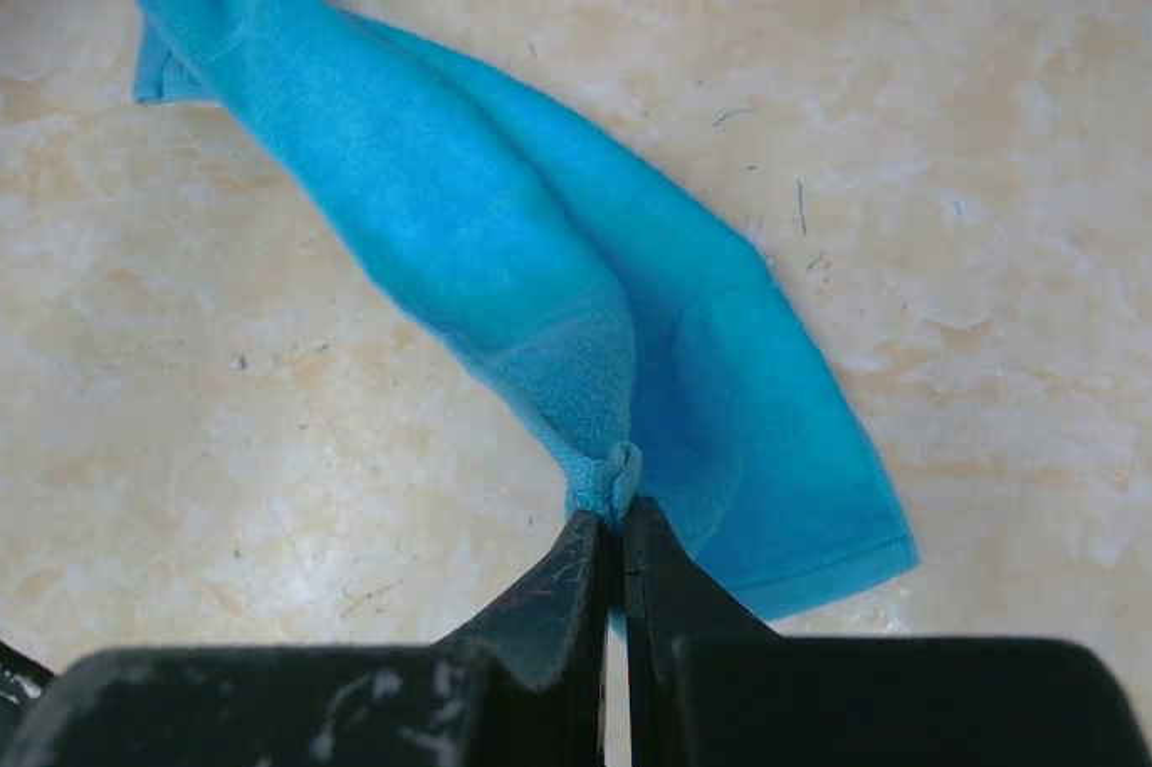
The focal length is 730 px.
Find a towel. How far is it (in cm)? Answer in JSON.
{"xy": [598, 297], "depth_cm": 29.6}
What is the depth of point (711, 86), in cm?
33.6
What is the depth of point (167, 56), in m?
0.37
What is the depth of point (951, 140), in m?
0.32
